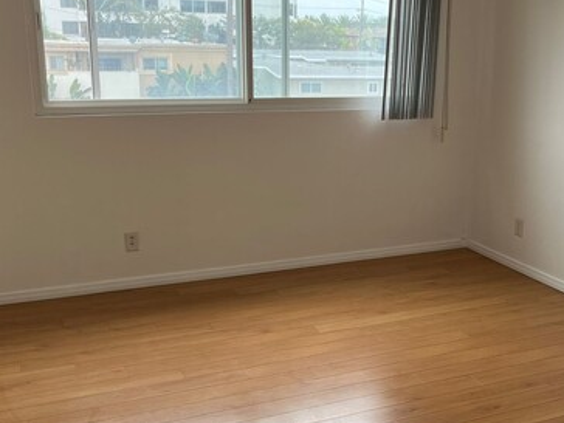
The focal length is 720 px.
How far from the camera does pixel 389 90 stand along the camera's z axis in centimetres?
468

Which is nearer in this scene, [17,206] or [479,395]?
[479,395]

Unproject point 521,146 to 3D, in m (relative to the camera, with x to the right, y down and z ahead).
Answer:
(1.57, -0.43, 4.60)

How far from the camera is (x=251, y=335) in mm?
3729

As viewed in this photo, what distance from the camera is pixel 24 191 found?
4.15 meters

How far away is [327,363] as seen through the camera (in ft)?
11.1

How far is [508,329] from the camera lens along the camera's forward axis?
374 cm

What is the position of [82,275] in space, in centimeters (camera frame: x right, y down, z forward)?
(-115, 37, 436)

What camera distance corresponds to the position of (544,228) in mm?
4448

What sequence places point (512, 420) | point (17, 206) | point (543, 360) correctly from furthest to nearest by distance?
1. point (17, 206)
2. point (543, 360)
3. point (512, 420)

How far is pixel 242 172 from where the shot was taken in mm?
4536

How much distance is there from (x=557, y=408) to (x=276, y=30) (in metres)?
2.75

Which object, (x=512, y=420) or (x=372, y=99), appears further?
(x=372, y=99)

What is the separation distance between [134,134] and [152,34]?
569 mm

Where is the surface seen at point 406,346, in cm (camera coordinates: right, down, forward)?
(63, 68, 356)

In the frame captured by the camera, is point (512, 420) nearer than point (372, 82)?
Yes

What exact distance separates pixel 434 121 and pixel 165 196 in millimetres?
1898

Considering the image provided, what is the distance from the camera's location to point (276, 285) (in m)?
4.48

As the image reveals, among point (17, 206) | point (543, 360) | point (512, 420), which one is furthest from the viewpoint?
point (17, 206)

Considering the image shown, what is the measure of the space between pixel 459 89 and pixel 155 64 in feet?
6.74

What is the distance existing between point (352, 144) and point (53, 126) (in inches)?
71.6

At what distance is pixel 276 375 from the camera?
3272mm

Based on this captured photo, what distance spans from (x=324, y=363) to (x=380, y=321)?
24.4 inches
